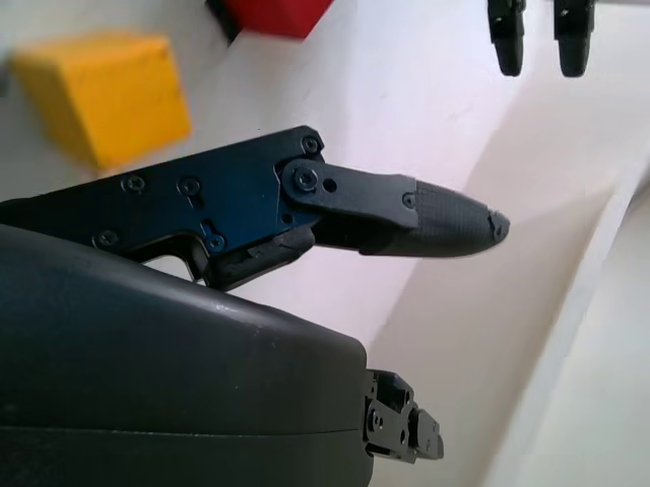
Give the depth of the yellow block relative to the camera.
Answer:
approx. 0.161 m
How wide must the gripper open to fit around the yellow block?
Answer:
approx. 0.065 m
